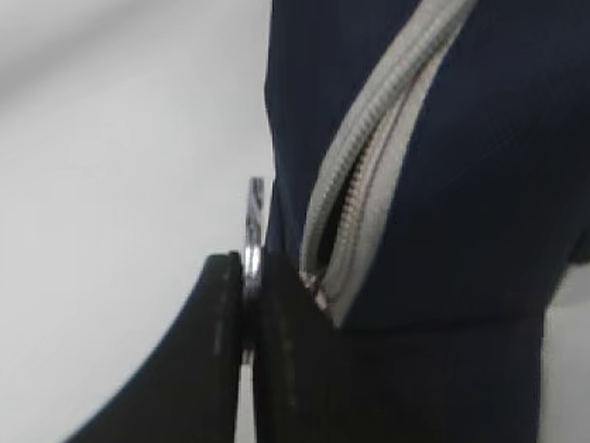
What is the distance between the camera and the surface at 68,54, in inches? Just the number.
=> 19.3
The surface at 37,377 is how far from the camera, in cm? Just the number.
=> 33.2
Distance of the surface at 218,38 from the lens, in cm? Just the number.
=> 46.8
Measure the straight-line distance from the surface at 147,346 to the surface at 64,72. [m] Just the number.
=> 0.238
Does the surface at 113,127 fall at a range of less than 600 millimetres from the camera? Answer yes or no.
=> Yes
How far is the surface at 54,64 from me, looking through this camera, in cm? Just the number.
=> 48.5
